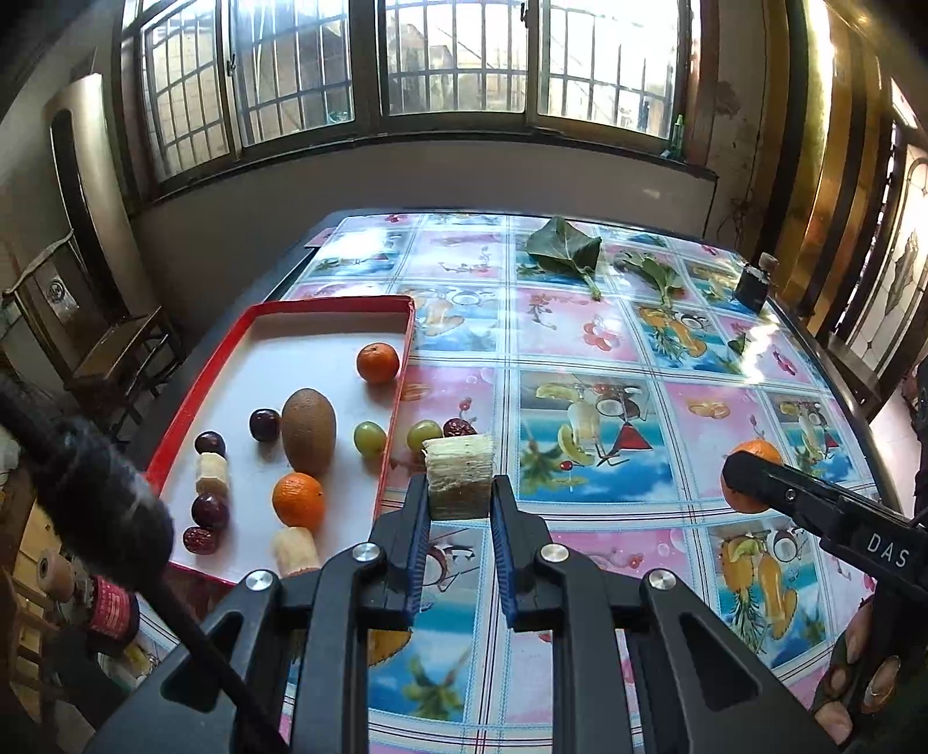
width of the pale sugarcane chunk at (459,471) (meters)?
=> It's about 0.02 m across.
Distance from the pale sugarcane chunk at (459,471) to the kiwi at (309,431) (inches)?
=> Looks like 6 in.
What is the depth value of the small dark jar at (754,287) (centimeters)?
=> Roughly 38 cm from the viewpoint.
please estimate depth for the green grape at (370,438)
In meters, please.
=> The green grape at (370,438) sits about 0.24 m away.
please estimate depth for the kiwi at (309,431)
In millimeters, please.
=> Looks like 215 mm.
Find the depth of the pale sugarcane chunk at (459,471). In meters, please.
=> Close to 0.11 m.
